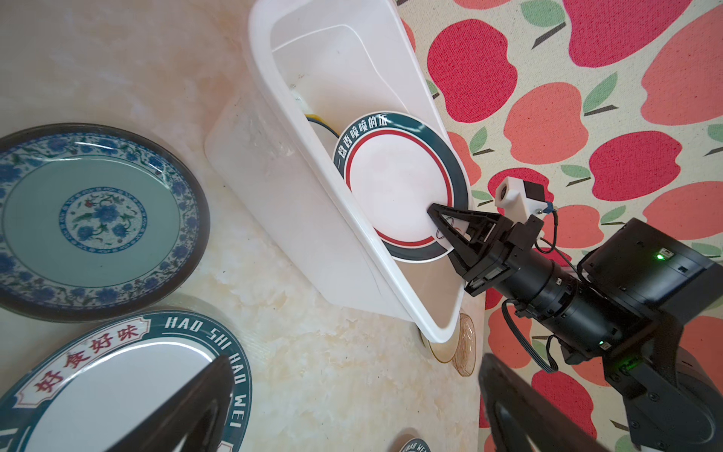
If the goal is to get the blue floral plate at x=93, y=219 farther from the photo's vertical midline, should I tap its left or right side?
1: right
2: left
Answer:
1
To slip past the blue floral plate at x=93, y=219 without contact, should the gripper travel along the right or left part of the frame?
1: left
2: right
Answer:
2
